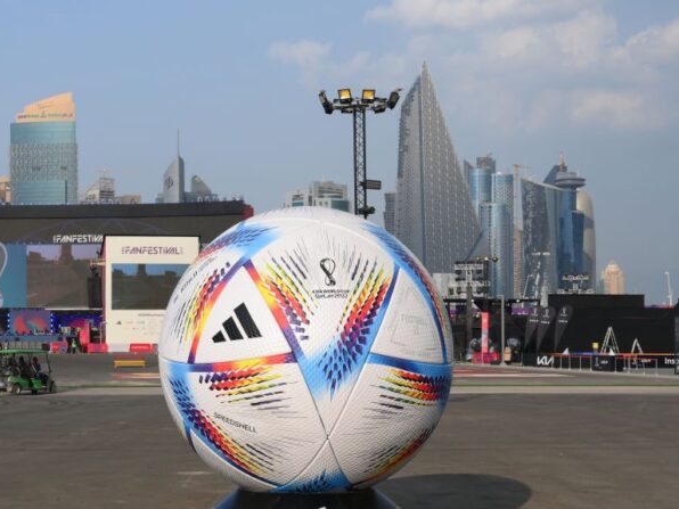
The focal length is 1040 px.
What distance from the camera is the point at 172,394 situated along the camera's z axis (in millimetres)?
7628

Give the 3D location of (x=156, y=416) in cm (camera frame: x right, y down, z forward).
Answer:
(-487, 431, 2750)

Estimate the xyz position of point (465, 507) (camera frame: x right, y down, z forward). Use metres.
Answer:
(1.55, 3.13, 12.88)

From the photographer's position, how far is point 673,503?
13.8 meters

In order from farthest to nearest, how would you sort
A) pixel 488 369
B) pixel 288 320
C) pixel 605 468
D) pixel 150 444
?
1. pixel 488 369
2. pixel 150 444
3. pixel 605 468
4. pixel 288 320

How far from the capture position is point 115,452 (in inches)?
762

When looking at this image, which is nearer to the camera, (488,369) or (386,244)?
(386,244)

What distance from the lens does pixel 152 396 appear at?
117ft

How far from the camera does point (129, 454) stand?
19.0m

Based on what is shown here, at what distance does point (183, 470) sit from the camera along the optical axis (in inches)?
654

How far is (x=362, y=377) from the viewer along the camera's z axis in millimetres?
7069

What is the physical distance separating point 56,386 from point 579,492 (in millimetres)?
30529

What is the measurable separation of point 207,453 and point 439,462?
35.7 ft

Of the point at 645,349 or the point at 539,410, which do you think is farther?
the point at 645,349

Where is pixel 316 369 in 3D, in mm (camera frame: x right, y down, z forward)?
(-157, 773, 6968)

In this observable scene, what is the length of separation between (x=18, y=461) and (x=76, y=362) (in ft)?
181

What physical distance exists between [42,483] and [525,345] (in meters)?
66.4

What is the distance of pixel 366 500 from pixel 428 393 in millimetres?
965

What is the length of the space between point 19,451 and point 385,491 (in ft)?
28.9

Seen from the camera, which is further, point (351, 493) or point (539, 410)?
point (539, 410)

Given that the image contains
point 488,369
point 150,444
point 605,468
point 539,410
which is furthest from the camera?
point 488,369

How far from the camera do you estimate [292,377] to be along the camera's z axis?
274 inches

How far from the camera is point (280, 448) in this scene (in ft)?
23.4
